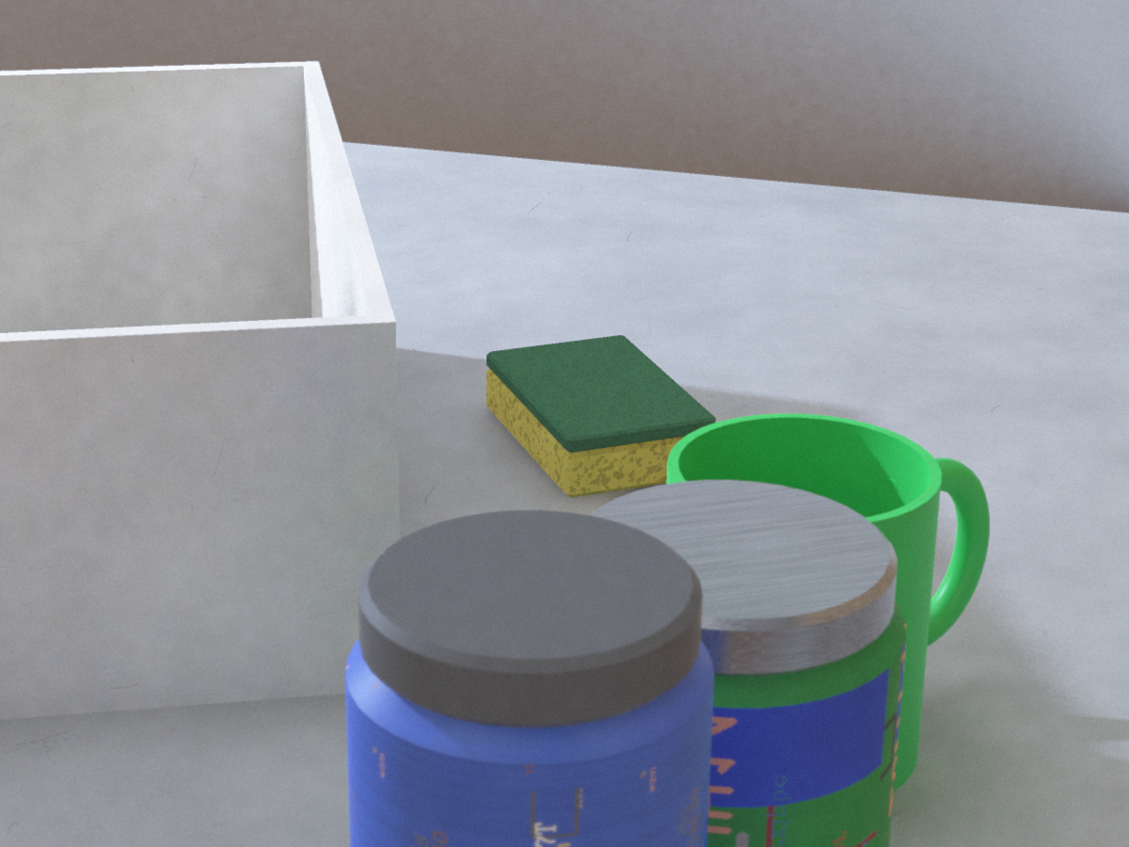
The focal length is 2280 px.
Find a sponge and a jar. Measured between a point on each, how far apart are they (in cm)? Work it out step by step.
Sponge: pixel (592, 411), depth ≈ 83.7 cm
Jar: pixel (529, 689), depth ≈ 43.0 cm
Gap across the image ≈ 5.7 cm
Depth gap = 83.7 - 43.0 = 40.7 cm
Straight-line distance = sqrt(gap across the image^2 + depth gap^2) = sqrt(5.7^2 + 40.7^2) = 41.1 cm
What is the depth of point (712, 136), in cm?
381.7
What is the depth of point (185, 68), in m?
0.910
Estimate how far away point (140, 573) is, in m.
0.668
